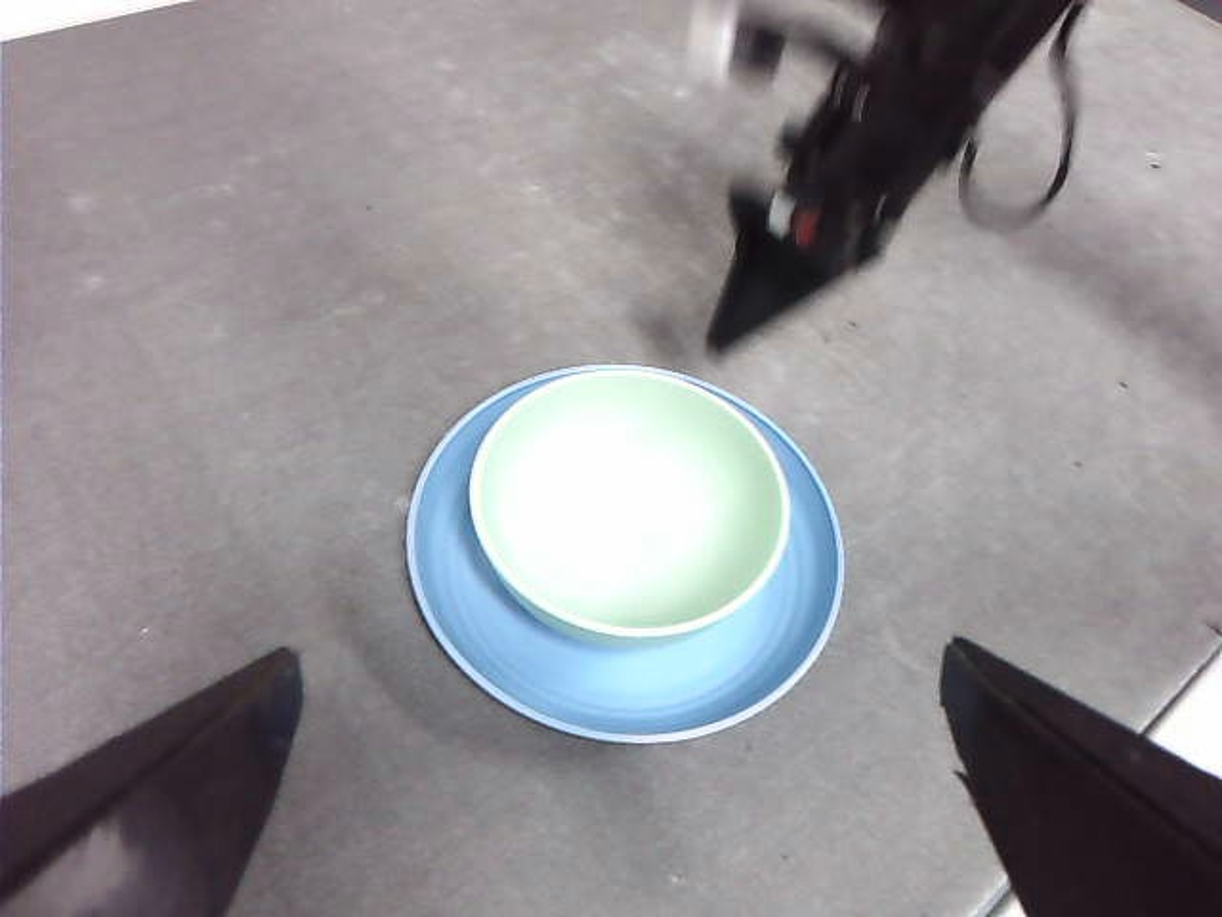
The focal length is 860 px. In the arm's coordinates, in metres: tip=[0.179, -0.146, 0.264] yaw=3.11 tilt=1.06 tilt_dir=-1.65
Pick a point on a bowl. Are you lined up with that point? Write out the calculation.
Bowl: pixel (631, 497)
Where the gripper would land if lowered vertically: below the picture
Offset right in the picture ≈ 0.019 m
Offset up in the picture ≈ 0.210 m
Picture right, in the arm's axes = (cos(yaw), sin(yaw)) = (cos(3.11), sin(3.11)) = (-1.000, 0.032)
Picture up, in the arm's axes = (-sin(yaw), cos(yaw)) = (-0.032, -1.000)
Move = offset right × picture right + offset up × picture up = 0.019 × (-1.000, 0.032) + 0.210 × (-0.032, -1.000) = (-0.026, -0.209) m
Goal = tip + move = (0.179, -0.146) + (-0.026, -0.209) = (0.153, -0.355) m
Length of the move = √((-0.026)² + (-0.209)²) = 0.211 m
Lined up (within 0.02 m)? 0.211 ≥ 0.02, so no
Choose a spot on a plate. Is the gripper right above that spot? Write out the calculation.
Plate: pixel (793, 619)
Where the gripper would land if lowered vertically: below the picture
Offset right in the picture ≈ 0.093 m
Offset up in the picture ≈ 0.144 m
Picture right, in the arm's axes = (cos(yaw), sin(yaw)) = (cos(3.11), sin(3.11)) = (-1.000, 0.032)
Picture up, in the arm's axes = (-sin(yaw), cos(yaw)) = (-0.032, -1.000)
Move = offset right × picture right + offset up × picture up = 0.093 × (-1.000, 0.032) + 0.144 × (-0.032, -1.000) = (-0.098, -0.141) m
Goal = tip + move = (0.179, -0.146) + (-0.098, -0.141) = (0.081, -0.287) m
Length of the move = √((-0.098)² + (-0.141)²) = 0.172 m
Lined up (within 0.02 m)? 0.172 ≥ 0.02, so no
